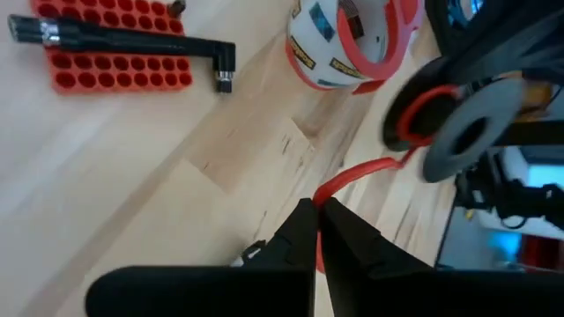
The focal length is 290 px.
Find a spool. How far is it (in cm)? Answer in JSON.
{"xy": [458, 119], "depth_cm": 13.8}
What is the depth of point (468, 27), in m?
0.16
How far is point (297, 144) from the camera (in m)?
0.24
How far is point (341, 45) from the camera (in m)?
0.20
